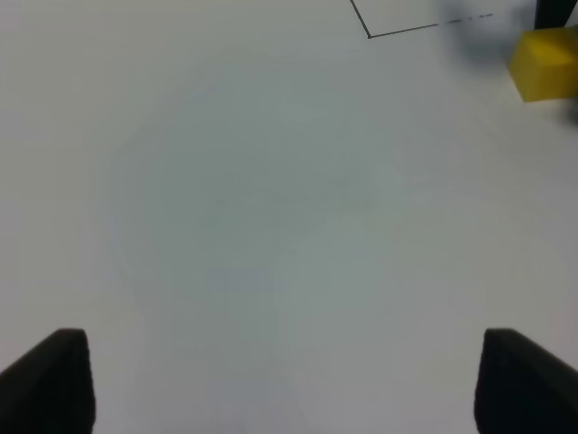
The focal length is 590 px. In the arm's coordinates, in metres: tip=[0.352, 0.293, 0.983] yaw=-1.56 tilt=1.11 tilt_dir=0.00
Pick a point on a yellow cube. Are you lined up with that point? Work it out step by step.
Yellow cube: pixel (544, 63)
Spot straight below the gripper: below the image
Offset right in the image ≈ 0.216 m
Offset up in the image ≈ 0.331 m
Image right, in the arm's axes = (cos(yaw), sin(yaw)) = (cos(-1.56), sin(-1.56)) = (0.011, -1.000)
Image up, in the arm's axes = (-sin(yaw), cos(yaw)) = (1.000, 0.011)
Move = offset right × image right + offset up × image up = 0.216 × (0.011, -1.000) + 0.331 × (1.000, 0.011) = (0.333, -0.212) m
Goal = tip + move = (0.352, 0.293) + (0.333, -0.212) = (0.685, 0.081) m
Length of the move = √(0.333² + (-0.212)²) = 0.395 m
Lined up (within 0.02 m)? 0.395 ≥ 0.02, so no
